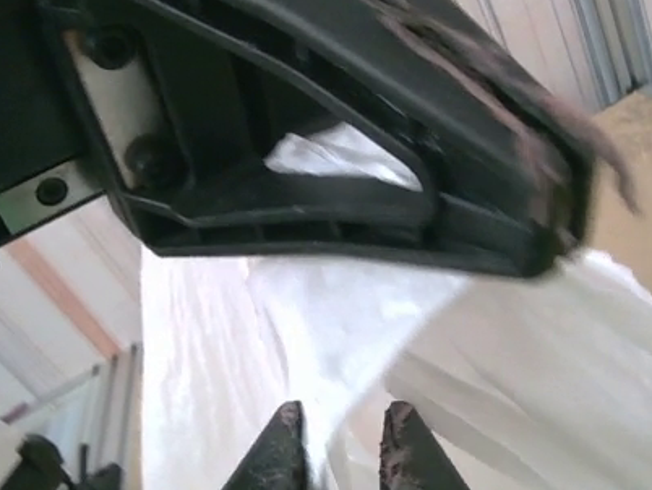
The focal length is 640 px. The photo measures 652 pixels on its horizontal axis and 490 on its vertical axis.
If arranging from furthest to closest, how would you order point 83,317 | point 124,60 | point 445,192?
point 83,317, point 124,60, point 445,192

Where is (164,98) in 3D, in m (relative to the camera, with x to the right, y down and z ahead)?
(-0.024, -0.022, 0.096)

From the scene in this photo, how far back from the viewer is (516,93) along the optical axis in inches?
2.36

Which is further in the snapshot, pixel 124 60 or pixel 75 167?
pixel 75 167

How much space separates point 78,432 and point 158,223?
2.436ft

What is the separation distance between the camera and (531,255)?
60 millimetres

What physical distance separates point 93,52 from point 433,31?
0.050 meters

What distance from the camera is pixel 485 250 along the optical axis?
66mm

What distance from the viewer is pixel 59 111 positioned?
0.102 metres

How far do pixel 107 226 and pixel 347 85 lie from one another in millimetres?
773

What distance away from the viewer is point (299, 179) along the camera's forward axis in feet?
0.307

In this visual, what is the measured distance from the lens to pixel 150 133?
0.101 m

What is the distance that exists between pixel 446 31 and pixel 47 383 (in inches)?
36.29

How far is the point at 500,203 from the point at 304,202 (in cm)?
3.3

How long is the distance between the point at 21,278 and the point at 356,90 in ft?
2.721

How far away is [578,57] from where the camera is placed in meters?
0.806

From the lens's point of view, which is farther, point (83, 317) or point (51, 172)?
point (83, 317)

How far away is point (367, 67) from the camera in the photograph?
63 mm

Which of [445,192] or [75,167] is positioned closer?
[445,192]

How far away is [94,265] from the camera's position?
0.814m

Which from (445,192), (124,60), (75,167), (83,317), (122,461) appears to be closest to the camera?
(445,192)

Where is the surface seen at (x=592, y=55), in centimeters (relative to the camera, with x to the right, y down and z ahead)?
(34.6, -24.5, 80.8)

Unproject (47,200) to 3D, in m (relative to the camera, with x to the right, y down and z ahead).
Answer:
(-0.050, -0.008, 0.115)
